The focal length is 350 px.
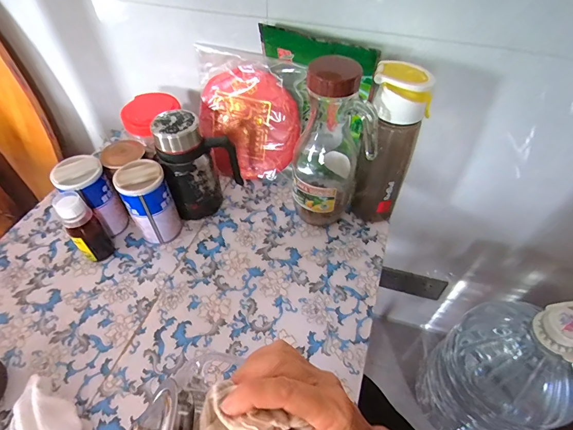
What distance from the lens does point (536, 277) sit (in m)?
0.719

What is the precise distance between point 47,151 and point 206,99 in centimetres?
45.2

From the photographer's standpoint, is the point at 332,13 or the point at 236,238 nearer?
the point at 332,13

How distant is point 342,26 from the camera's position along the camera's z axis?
0.475 meters

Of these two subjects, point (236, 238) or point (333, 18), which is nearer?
point (333, 18)

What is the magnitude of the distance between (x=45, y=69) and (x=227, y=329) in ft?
2.092

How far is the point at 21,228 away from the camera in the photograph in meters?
0.575

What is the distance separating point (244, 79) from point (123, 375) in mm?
449

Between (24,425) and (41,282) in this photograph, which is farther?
(41,282)

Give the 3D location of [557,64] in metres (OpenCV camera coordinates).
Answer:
(0.337, -0.188, 0.436)

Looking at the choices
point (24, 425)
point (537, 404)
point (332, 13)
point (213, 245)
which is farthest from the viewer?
point (537, 404)

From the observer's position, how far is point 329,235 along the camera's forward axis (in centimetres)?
56.6

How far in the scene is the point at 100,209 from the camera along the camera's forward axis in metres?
0.522

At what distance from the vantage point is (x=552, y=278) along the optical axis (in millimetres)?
699

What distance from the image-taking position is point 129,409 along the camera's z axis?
404mm

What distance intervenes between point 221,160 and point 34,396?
1.369 ft

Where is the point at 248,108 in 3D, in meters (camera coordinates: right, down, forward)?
(-0.063, -0.174, 0.575)

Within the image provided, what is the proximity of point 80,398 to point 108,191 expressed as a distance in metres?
0.270

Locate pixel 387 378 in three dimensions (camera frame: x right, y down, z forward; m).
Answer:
(0.262, 0.423, 0.908)

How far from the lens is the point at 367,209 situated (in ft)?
2.014

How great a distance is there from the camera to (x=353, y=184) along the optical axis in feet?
1.885

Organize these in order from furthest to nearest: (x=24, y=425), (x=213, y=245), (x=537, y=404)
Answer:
1. (x=537, y=404)
2. (x=213, y=245)
3. (x=24, y=425)

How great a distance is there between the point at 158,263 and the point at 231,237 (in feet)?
0.383
